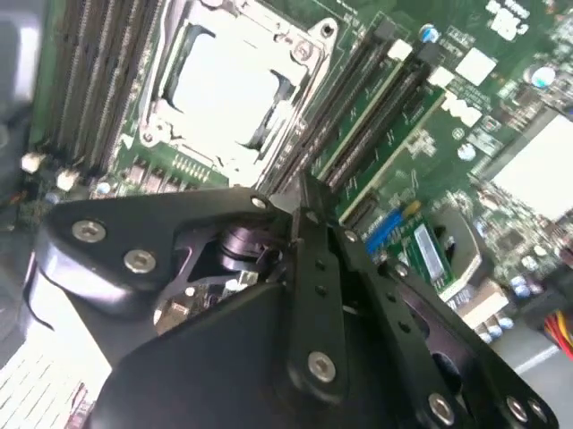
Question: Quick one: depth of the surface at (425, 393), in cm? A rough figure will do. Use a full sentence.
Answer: From the lens, the surface at (425, 393) is about 7 centimetres away.

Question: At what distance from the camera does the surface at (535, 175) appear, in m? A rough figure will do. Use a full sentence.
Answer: In this image, the depth of the surface at (535, 175) is roughly 0.17 metres.

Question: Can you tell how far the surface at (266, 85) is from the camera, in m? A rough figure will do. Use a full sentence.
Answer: In camera coordinates, the surface at (266, 85) has a depth of 0.17 metres.

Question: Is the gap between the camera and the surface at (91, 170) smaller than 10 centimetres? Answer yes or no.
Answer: no

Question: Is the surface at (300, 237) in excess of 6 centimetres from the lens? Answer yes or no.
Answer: yes

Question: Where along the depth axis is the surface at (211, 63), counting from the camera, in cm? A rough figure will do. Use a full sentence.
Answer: Looking through the camera, the surface at (211, 63) is about 16 centimetres away.

